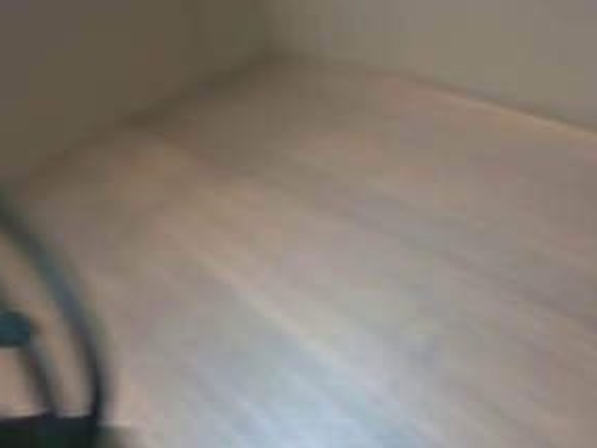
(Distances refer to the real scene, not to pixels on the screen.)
### What is the distance between the spot at pixel <366, 352> and the spot at pixel <333, 331>, measured point to point?
3.8cm

### What is the distance between the spot at pixel <152, 72> and the spot at pixel <513, 150>, measured point to point?
56.4cm

### What is the distance between the spot at pixel <549, 202> and the spot at pixel <379, 181>, measured point to point?
17.7cm

### Where along the depth axis is the spot at pixel <366, 352>, counting from the camera?
53.3cm

### How much farther from the viewer is the spot at pixel <207, 169> than the spot at pixel <513, 150>?
13.3cm

